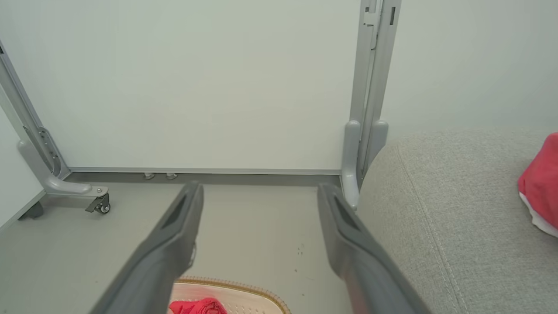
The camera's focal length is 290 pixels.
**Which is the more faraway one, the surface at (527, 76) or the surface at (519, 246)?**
surface at (527, 76)

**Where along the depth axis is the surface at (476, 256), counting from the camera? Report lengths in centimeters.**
28.5

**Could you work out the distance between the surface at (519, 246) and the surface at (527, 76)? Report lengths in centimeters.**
62.6

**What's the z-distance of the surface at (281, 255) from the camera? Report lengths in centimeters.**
72.9

